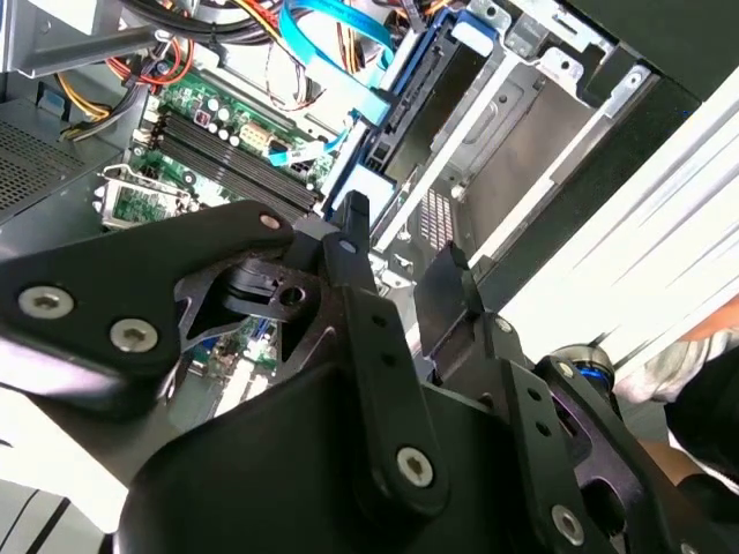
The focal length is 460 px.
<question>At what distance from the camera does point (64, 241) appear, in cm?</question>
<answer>35.5 cm</answer>
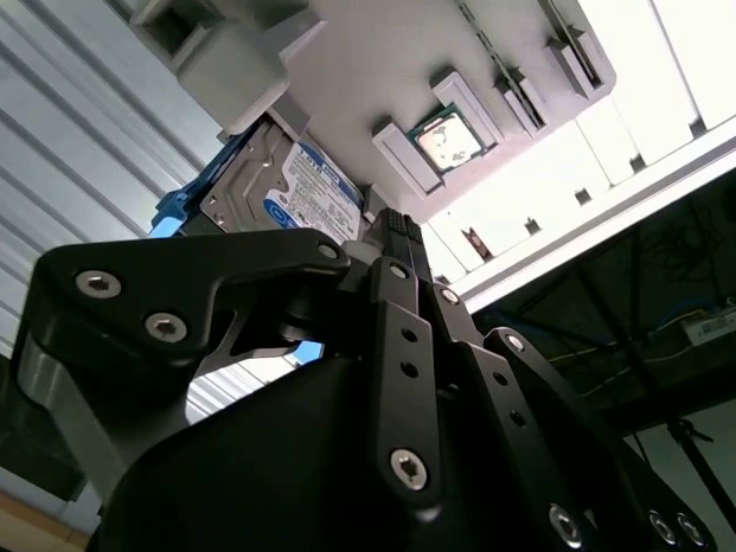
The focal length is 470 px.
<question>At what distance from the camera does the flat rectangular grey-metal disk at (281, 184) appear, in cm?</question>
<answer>23.4 cm</answer>
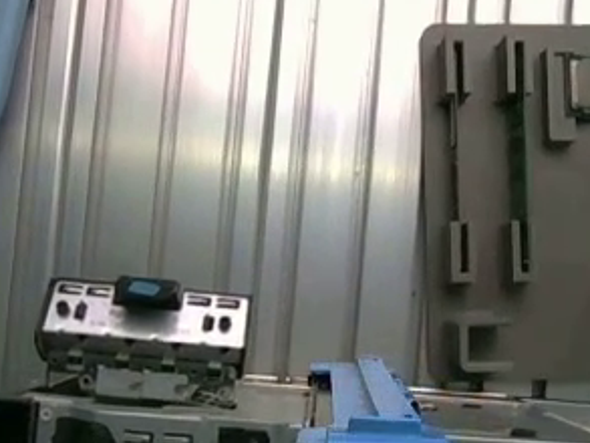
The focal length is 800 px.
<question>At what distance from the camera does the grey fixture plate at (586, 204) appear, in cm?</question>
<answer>48.3 cm</answer>
